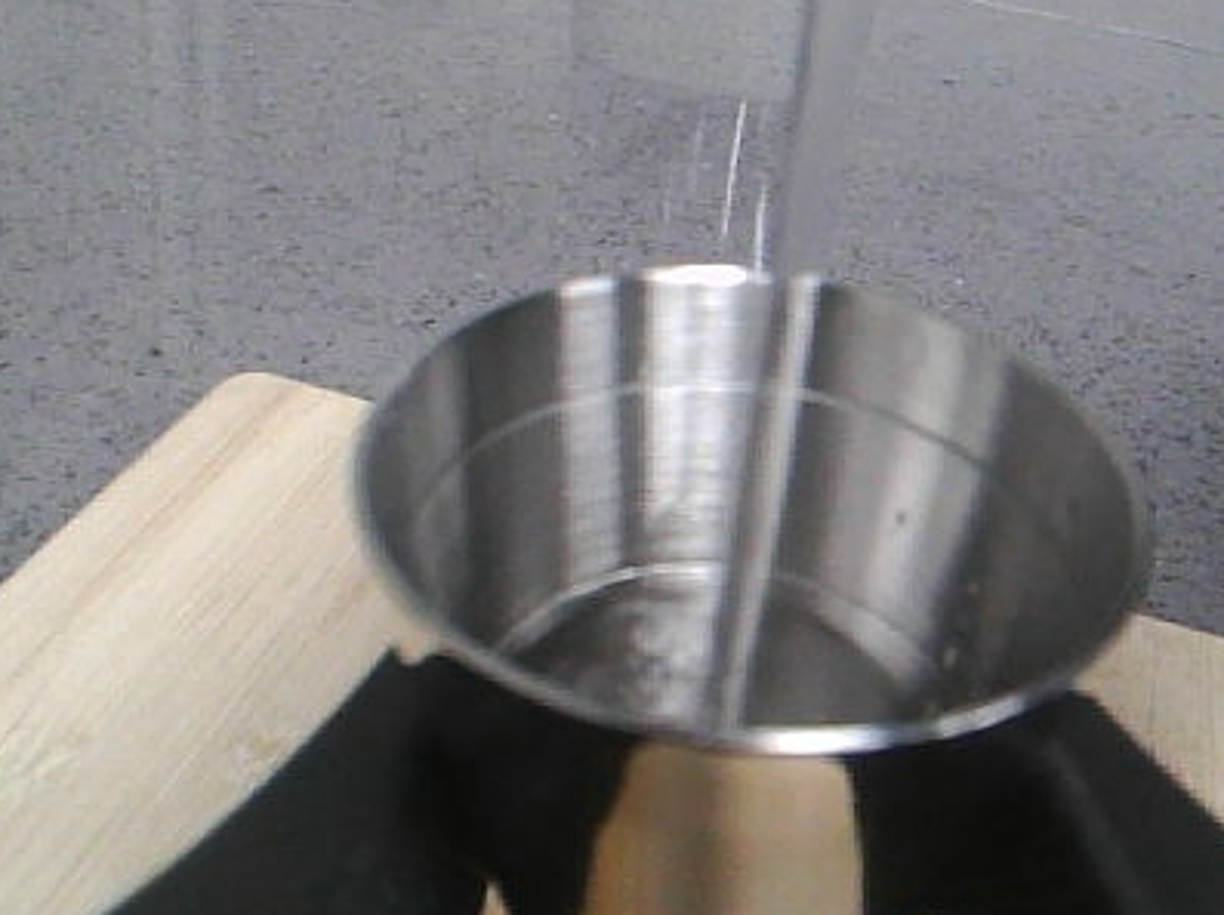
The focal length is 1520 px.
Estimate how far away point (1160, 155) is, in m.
0.612
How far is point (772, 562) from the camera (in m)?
0.117
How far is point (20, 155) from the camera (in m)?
0.465
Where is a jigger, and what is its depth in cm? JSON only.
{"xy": [738, 537], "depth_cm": 11.7}
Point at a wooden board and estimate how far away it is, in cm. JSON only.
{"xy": [100, 713], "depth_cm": 26.0}
